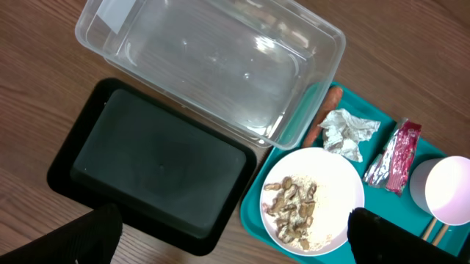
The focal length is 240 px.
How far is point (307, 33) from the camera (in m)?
0.36
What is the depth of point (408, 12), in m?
0.45
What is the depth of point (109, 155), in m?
0.38
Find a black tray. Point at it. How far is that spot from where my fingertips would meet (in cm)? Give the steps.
Where the fingertips would meet: pixel (233, 216), depth ≈ 9.5 cm
Black tray: pixel (142, 160), depth ≈ 38.7 cm
Forward = object depth − fingertip depth = 38.7 − 9.5 = 29.2 cm
Right of the fingertips ≈ -15.0 cm
Down from the fingertips ≈ 1.2 cm
Total distance = √(forward² + right² + down²) = √(29.2² + (-15.0)² + 1.2²) = 32.8 cm
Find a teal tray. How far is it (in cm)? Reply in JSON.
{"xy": [395, 208], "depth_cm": 44.5}
